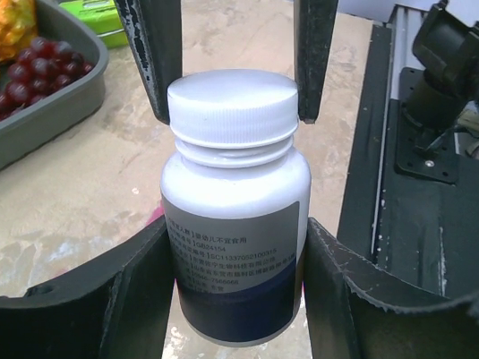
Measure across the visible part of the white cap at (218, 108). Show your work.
Physical size: about 3.6 cm
Edges: (169, 108), (297, 108)
Apparent size = 297 - 169 = 128 px
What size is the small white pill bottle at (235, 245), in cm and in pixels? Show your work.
Physical size: about 9.7 cm
Edges: (235, 69), (235, 346)
Apparent size = 346 - 69 = 277 px
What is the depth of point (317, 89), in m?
0.101
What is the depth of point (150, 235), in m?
0.115
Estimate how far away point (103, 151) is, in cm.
38.6
